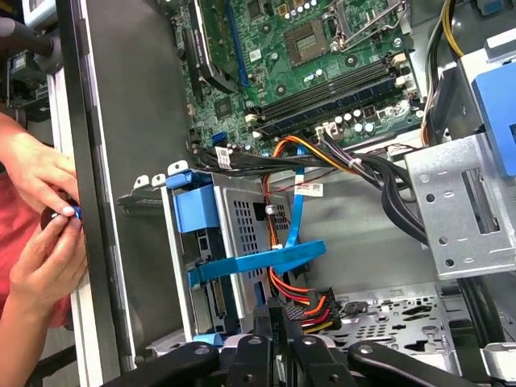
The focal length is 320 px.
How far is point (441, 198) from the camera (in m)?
0.148
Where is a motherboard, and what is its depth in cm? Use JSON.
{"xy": [276, 68], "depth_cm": 35.2}
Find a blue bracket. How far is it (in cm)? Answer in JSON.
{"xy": [301, 253], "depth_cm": 17.6}
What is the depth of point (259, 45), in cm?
36.4
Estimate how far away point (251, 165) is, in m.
0.288
